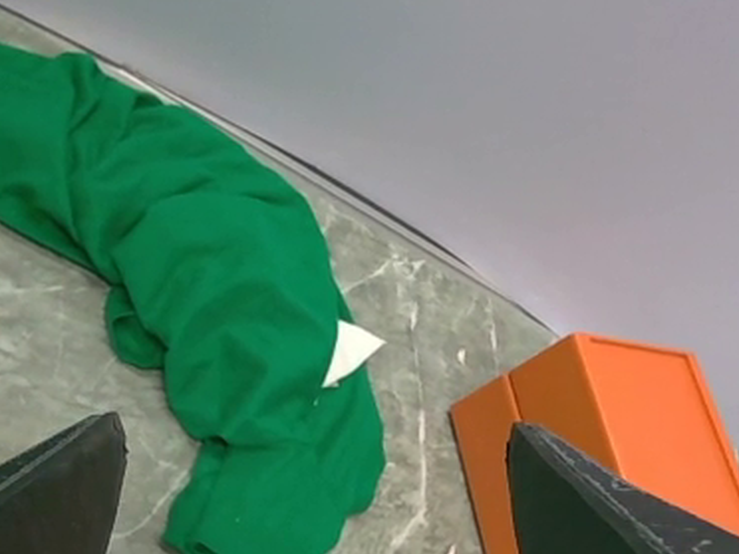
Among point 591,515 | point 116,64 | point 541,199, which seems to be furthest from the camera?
point 541,199

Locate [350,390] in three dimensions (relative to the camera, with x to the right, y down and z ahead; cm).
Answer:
(-1.5, 8.7, 59.1)

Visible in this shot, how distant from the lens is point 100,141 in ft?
1.899

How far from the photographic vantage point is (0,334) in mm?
471

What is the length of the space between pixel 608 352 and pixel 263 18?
37.2cm

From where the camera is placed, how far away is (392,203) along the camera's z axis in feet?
2.475

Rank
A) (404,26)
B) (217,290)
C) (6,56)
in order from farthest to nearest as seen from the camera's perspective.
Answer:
(404,26) > (6,56) > (217,290)

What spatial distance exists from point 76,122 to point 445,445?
38.6 centimetres

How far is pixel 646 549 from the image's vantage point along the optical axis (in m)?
0.083

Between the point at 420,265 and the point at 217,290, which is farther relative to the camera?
the point at 420,265

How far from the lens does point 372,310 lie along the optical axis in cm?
68.0

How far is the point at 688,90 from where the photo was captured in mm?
624

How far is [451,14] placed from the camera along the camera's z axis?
0.604 m

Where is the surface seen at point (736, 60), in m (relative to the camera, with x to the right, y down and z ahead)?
(0.273, -0.160, 0.601)

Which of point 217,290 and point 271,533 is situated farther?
point 217,290

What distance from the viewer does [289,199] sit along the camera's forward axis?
0.639 meters

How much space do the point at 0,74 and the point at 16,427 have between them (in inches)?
10.24

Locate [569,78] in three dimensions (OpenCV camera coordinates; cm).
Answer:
(15.7, -15.5, 63.1)

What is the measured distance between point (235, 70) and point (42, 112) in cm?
17.6

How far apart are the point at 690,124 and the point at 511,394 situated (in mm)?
263

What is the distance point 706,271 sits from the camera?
2.498 ft

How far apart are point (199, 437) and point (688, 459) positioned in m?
0.365
